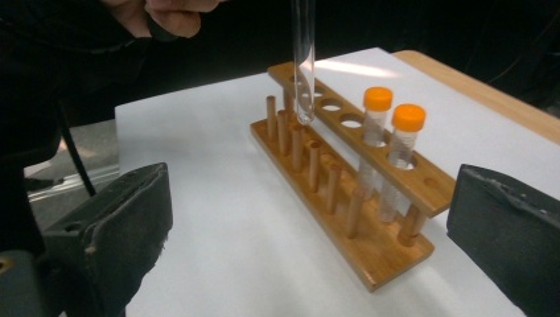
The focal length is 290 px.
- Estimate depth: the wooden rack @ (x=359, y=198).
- Approximately 21.4 centimetres.
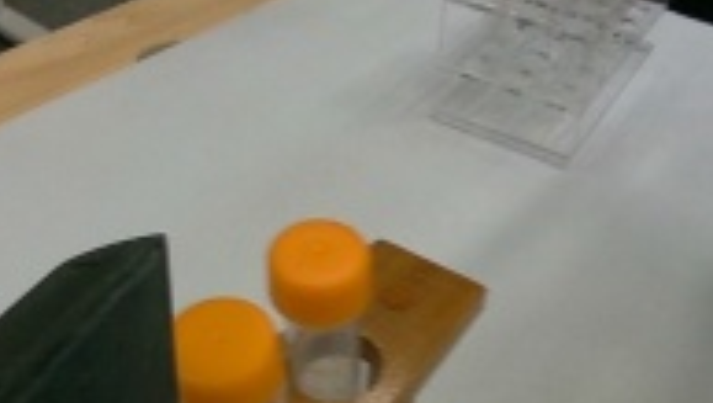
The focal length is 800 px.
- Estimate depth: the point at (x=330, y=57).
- Approximately 48.5 centimetres.
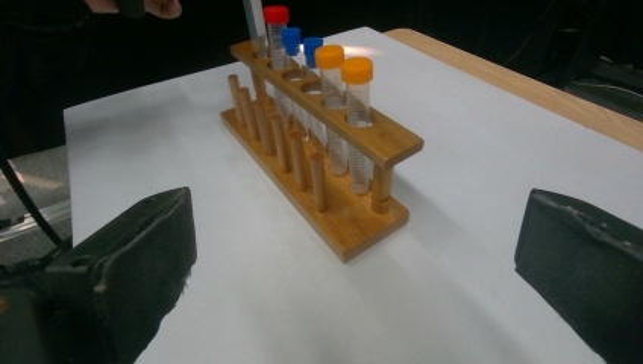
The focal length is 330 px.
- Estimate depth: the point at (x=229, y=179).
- Approximately 32.5 centimetres.
